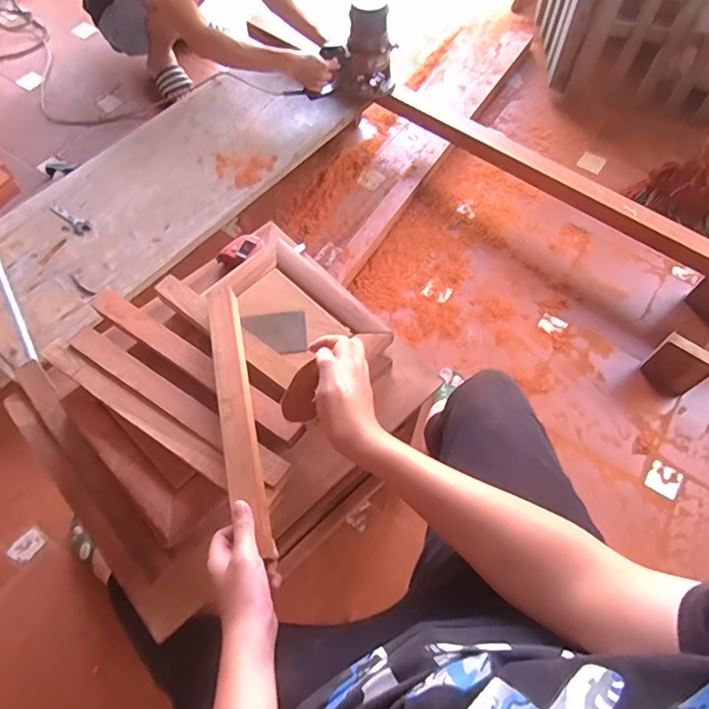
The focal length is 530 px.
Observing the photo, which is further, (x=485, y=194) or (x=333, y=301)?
(x=485, y=194)

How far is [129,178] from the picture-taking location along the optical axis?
57.38 inches

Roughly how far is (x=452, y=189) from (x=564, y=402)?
2.341 feet

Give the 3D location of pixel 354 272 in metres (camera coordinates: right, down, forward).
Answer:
(0.001, -0.224, 1.439)

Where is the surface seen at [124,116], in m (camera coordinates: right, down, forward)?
(-0.762, -0.788, 1.744)

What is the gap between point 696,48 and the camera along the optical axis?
1557mm

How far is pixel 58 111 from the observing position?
5.814 feet

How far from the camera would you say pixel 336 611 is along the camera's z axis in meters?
1.080

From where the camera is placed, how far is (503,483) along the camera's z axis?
597mm

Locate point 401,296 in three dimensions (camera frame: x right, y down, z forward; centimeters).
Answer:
(12.5, -15.3, 139.4)

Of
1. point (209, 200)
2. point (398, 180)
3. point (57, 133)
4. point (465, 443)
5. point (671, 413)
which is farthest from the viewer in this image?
point (57, 133)

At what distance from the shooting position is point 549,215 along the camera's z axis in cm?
150.5

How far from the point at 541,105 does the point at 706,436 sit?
1251 mm

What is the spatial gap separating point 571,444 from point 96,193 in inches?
54.05

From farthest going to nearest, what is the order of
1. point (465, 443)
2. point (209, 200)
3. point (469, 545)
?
point (209, 200) → point (465, 443) → point (469, 545)

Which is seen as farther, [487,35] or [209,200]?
[487,35]

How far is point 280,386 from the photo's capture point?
0.641 meters

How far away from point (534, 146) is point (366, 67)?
61.9 centimetres

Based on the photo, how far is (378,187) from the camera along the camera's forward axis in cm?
156.2

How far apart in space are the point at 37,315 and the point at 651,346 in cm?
151.9

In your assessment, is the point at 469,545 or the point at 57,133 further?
the point at 57,133

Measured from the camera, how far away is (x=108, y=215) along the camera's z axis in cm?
139.0

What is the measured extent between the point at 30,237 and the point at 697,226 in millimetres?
1811
